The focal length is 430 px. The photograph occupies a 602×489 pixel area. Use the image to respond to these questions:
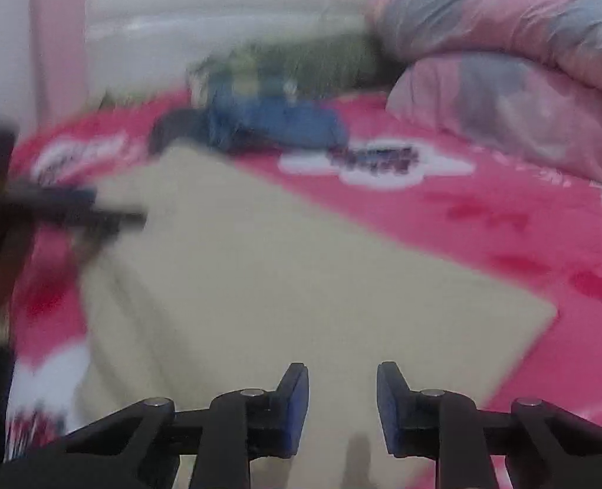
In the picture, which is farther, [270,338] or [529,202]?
[529,202]

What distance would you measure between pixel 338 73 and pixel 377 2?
0.731 feet

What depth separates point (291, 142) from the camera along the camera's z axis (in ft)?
2.074

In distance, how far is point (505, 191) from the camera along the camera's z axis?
530 millimetres

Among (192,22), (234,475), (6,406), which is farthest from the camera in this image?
(192,22)

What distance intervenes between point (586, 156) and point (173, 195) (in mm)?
592

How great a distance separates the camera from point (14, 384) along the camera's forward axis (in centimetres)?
24.3

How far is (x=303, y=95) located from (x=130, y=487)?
0.941 meters

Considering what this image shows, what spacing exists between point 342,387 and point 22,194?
0.890 feet

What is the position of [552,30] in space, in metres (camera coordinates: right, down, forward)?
(0.386, -0.349, 0.554)

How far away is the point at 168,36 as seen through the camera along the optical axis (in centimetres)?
96.0

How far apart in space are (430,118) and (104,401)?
75.3 cm

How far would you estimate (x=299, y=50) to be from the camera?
3.201ft

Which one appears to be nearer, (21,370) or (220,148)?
(21,370)

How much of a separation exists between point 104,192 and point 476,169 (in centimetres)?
49.8

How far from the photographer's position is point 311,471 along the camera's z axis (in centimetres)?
18.4

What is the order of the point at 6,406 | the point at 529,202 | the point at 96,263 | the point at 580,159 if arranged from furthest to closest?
the point at 580,159
the point at 529,202
the point at 96,263
the point at 6,406

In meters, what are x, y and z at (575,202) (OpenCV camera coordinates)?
(0.361, -0.061, 0.499)

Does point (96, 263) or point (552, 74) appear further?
point (552, 74)

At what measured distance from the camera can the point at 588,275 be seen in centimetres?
35.2

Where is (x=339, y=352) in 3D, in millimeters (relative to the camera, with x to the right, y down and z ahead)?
(22, 64, 256)

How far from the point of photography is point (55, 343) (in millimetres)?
279

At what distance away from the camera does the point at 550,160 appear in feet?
2.011
